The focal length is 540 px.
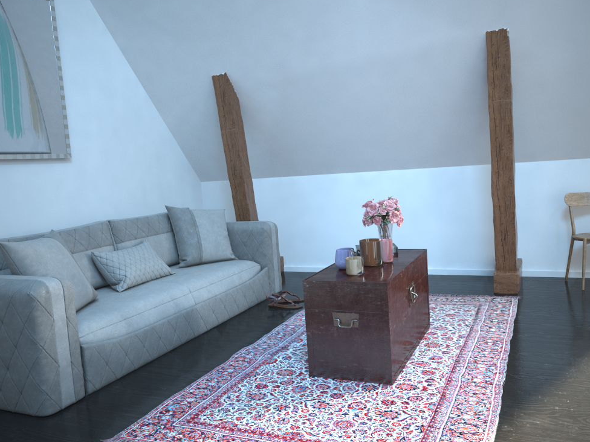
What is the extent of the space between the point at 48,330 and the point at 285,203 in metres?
3.16

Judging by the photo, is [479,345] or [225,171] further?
[225,171]

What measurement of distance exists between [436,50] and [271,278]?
215cm

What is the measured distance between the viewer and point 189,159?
5.50 metres

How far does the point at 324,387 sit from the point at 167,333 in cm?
110

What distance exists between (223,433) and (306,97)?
304cm

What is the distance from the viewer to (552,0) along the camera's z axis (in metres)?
3.39

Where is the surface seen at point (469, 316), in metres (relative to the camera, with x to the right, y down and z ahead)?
(1.12, 0.62, 3.45)

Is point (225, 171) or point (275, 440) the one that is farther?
point (225, 171)

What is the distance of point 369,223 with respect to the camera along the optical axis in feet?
10.1

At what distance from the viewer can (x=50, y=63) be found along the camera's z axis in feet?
13.0

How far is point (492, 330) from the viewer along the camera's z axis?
3.14 metres

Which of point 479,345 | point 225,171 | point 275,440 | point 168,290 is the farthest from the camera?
point 225,171

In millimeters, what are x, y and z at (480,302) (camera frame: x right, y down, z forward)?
(1305, 571, 3755)

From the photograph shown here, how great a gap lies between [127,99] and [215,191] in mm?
1356

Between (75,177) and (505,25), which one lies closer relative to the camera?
(505,25)

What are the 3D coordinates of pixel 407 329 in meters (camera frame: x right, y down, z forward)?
(0.59, 0.57, 2.78)

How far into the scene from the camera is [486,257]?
4.59 m

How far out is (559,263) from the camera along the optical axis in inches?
171

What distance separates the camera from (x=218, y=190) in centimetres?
564

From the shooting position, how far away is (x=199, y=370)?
285 centimetres

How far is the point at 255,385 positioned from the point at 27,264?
1310 millimetres

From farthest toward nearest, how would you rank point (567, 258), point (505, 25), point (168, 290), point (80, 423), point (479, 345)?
1. point (567, 258)
2. point (505, 25)
3. point (168, 290)
4. point (479, 345)
5. point (80, 423)
